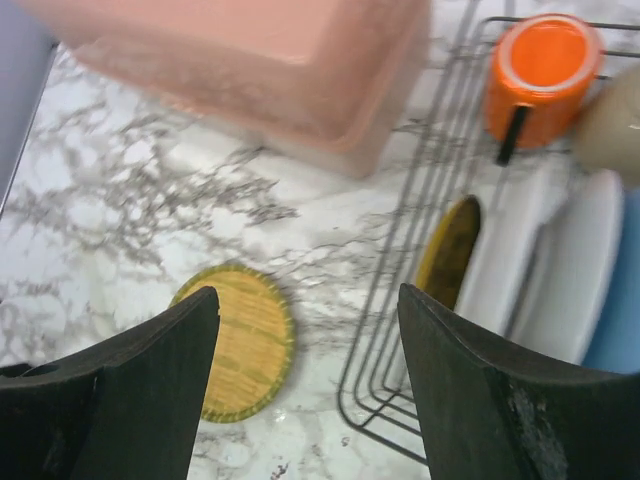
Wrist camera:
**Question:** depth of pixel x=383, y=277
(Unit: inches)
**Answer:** 17.0 in

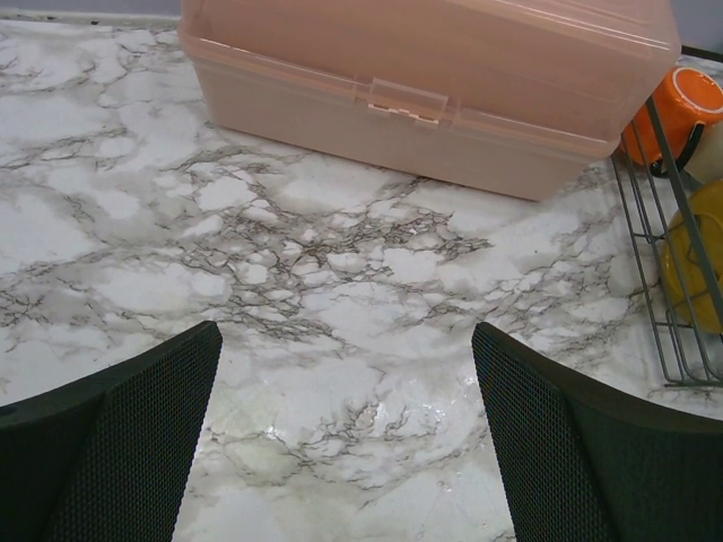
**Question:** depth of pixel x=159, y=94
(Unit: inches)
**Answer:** 19.7 in

